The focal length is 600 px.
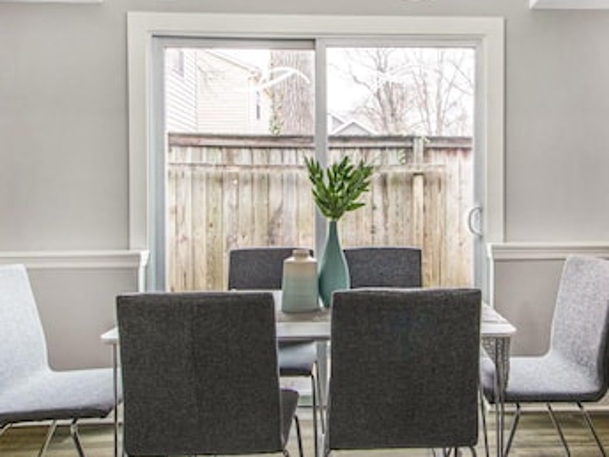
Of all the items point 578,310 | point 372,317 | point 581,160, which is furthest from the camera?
point 581,160

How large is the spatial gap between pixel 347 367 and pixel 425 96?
6.61 feet

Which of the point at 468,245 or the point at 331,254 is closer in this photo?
the point at 331,254

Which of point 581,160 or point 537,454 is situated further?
point 581,160

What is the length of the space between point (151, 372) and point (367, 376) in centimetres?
56

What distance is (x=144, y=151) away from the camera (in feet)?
10.6

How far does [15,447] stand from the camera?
2.93 metres

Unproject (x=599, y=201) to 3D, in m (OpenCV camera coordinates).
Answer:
(1.59, -0.15, 3.05)

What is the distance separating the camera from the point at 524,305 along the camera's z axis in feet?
10.1

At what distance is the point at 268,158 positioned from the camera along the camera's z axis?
3.28 metres

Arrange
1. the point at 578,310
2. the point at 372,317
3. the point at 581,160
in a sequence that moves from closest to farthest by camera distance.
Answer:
the point at 372,317 → the point at 578,310 → the point at 581,160

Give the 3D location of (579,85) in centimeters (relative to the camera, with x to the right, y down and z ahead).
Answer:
(148, -77, 305)

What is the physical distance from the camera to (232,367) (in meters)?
1.60

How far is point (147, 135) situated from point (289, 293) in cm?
151

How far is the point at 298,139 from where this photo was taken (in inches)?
129

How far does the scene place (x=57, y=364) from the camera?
3.25 meters

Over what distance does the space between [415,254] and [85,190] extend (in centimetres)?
175

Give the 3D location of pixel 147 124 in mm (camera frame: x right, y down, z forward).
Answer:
(-793, -535, 3228)

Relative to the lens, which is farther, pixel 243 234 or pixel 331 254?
pixel 243 234

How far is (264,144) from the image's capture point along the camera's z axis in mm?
3283

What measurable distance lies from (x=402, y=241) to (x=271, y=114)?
3.26 feet

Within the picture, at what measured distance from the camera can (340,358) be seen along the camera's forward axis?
1588 millimetres

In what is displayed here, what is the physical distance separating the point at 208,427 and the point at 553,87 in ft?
8.17
